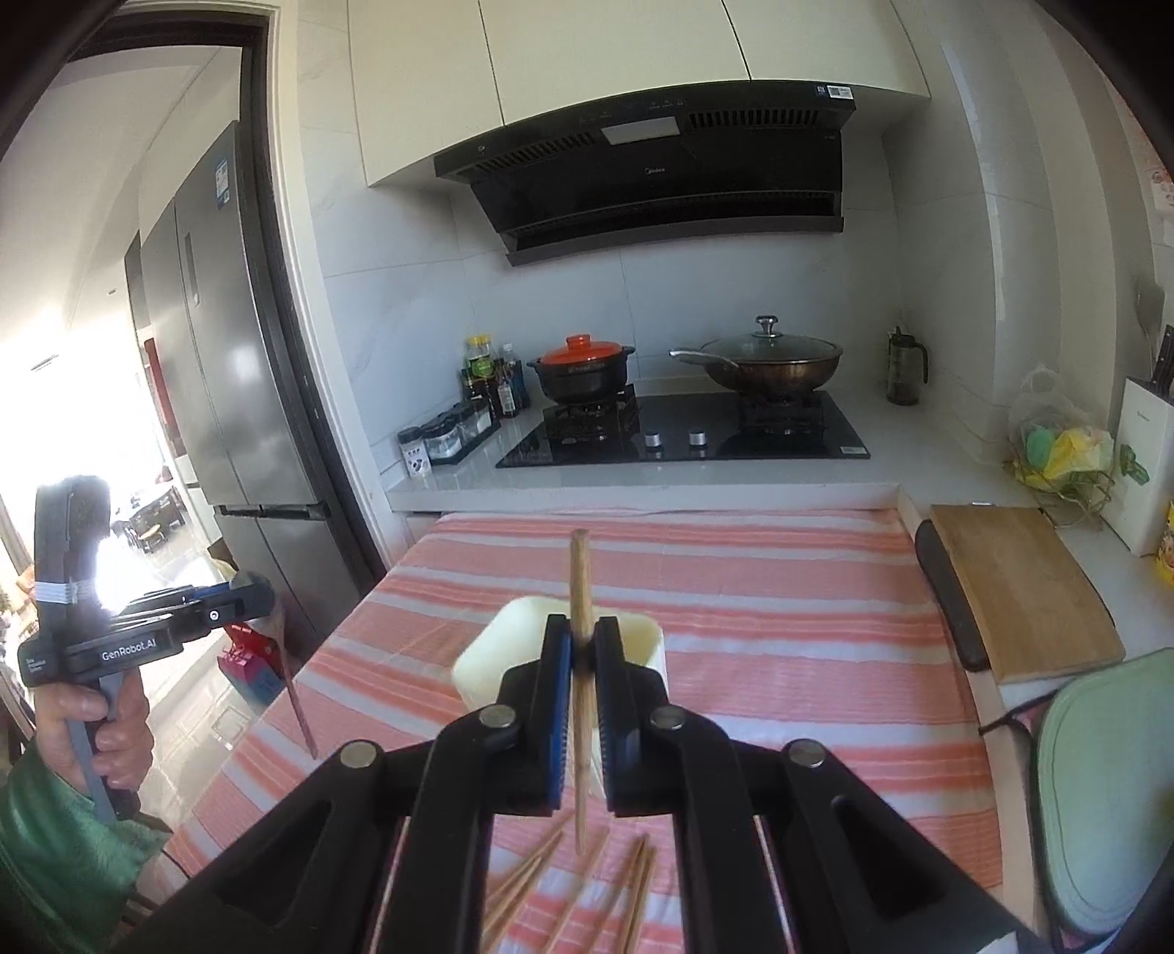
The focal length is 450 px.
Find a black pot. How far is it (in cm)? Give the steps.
Position in the image: (585, 382)
Edges: (540, 385), (626, 371)
Size in the image = √((626 − 540)² + (385 − 371)²) = 87 px
Physical size ≈ 19.7 cm
Distance from the camera = focal length × physical size ÷ size in the image = 450 × 19.7 ÷ 87 = 101.9 cm
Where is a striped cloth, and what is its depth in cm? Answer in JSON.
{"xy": [800, 624], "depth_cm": 47.8}
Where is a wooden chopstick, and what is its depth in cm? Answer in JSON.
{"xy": [596, 853], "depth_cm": 29.9}
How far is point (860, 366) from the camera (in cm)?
100.8
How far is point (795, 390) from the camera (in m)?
0.783
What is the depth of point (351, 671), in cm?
53.8
